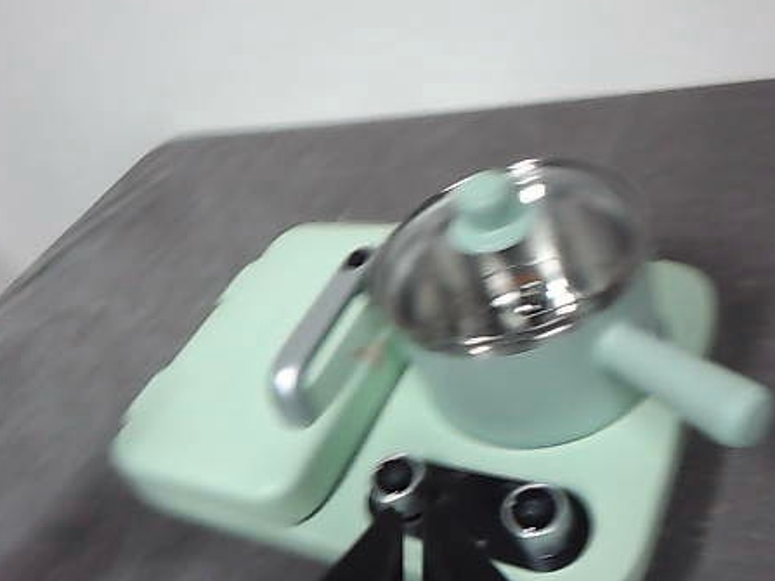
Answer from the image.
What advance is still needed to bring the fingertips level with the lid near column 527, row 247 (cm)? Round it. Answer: approx. 32 cm
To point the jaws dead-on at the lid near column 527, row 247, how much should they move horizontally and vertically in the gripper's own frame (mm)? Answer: right: 65 mm, down: 34 mm
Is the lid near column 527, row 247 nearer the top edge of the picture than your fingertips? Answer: yes
